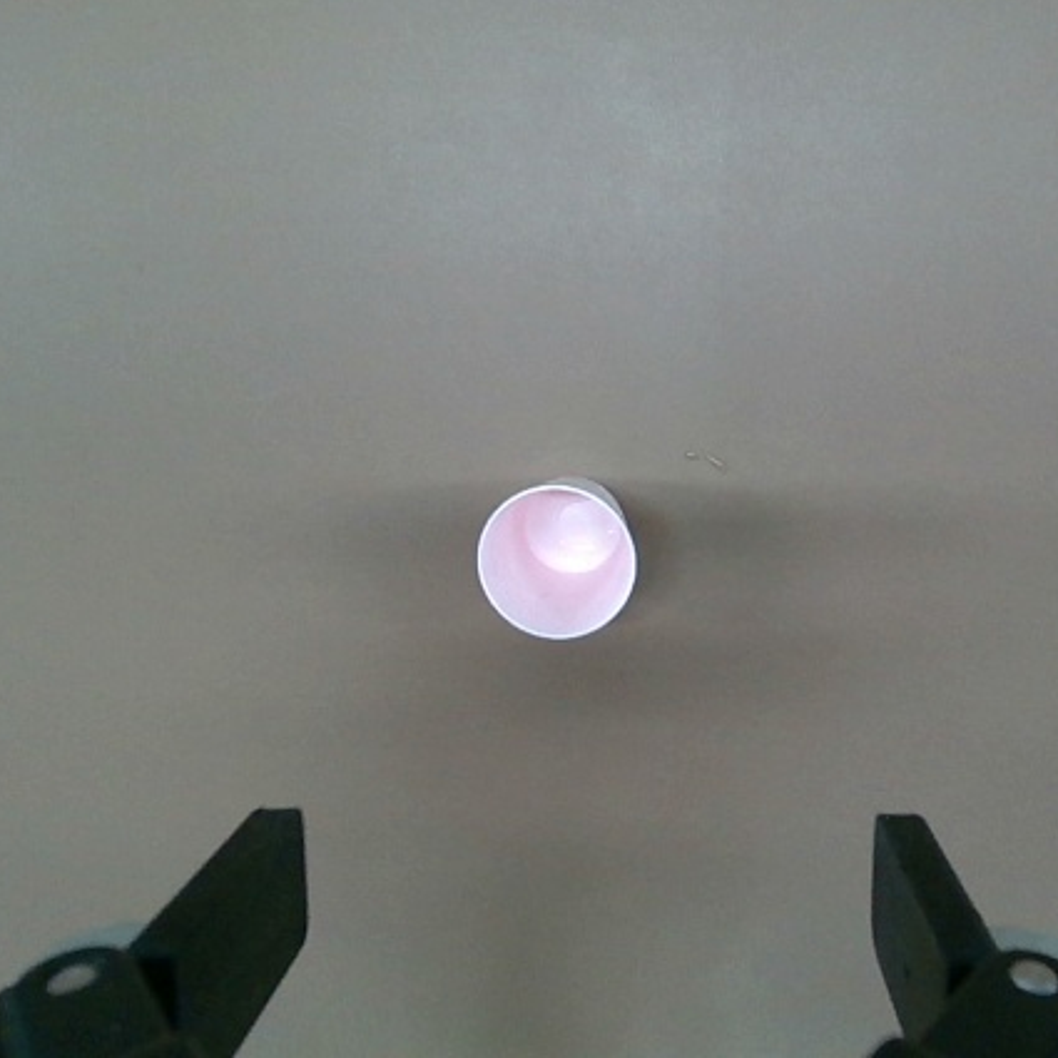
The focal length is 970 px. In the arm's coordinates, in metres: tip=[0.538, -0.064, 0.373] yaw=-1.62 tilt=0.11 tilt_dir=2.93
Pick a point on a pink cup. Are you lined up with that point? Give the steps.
Pink cup: pixel (561, 561)
Going straight down, the gripper lands at: (649, 449)
Gap right in the image ≈ -0.050 m
Gap up in the image ≈ -0.062 m
Image right, in the arm's axes = (cos(yaw), sin(yaw)) = (cos(-1.62), sin(-1.62)) = (-0.049, -0.999)
Image up, in the arm's axes = (-sin(yaw), cos(yaw)) = (0.999, -0.049)
Move = gap right * image right + gap up * image up = -0.050 * (-0.049, -0.999) + (-0.062) * (0.999, -0.049) = (-0.059, 0.053) m
New position = tip + move = (0.538, -0.064) + (-0.059, 0.053) = (0.479, -0.011) m
Length of the move = sqrt((-0.059)^2 + 0.053^2) = 0.079 m
Lined up (within 0.02 m)? 0.079 >= 0.02, so no
